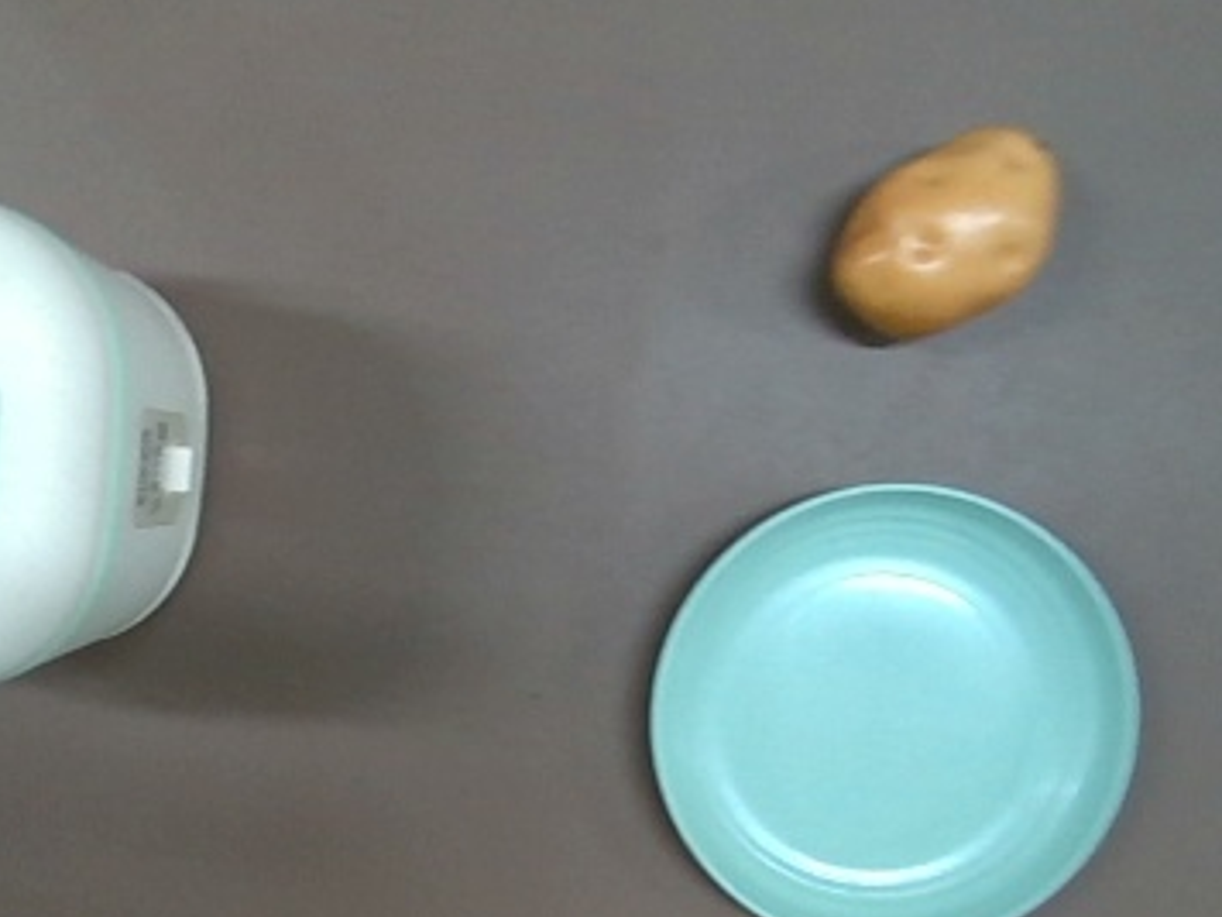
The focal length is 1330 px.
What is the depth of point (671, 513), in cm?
56.9
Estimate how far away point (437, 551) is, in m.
0.58
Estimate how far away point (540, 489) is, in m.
0.57
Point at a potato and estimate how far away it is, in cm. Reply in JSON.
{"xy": [952, 231], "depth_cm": 49.9}
